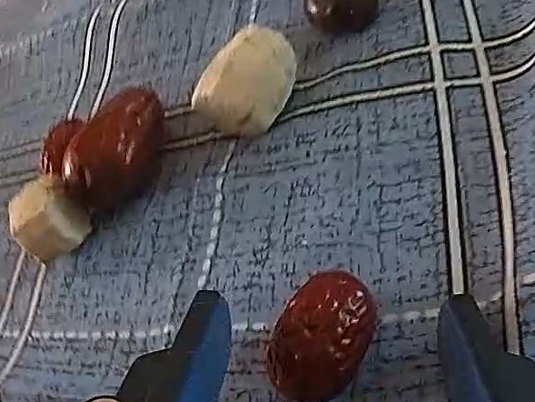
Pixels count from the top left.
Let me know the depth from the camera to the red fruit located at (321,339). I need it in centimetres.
About 12.0 centimetres.
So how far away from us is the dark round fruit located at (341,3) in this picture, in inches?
About 7.6 inches.
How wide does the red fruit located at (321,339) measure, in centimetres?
About 2.1 centimetres.
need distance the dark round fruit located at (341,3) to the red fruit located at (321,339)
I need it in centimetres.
About 12.1 centimetres.
